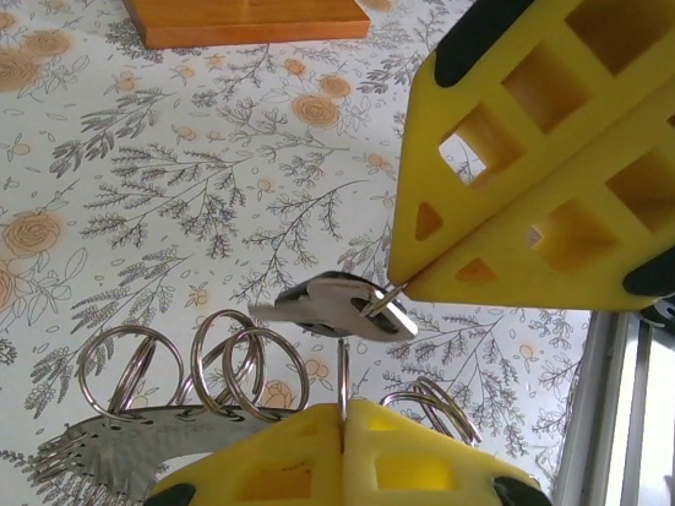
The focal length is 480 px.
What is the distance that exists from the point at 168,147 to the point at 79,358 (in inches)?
6.02

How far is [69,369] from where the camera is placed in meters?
0.224

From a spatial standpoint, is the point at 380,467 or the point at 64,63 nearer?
the point at 380,467

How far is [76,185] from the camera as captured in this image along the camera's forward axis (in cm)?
28.3

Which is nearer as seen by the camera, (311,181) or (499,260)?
(499,260)

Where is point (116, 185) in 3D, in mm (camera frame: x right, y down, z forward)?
(-135, -41, 291)

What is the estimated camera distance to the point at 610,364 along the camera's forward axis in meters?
0.316

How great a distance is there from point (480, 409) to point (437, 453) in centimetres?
21.8

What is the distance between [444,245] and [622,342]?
317 mm

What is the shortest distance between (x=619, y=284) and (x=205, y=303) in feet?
0.737

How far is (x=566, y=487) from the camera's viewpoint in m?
0.258

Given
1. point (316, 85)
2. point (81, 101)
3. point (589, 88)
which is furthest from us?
point (316, 85)

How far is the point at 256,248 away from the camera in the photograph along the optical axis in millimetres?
292

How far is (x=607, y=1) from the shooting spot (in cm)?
6.4

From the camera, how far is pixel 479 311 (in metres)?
0.310

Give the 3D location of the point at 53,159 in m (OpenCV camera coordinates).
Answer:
(-0.174, -0.057, 0.289)

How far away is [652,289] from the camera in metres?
0.070

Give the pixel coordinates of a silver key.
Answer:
(332,308)
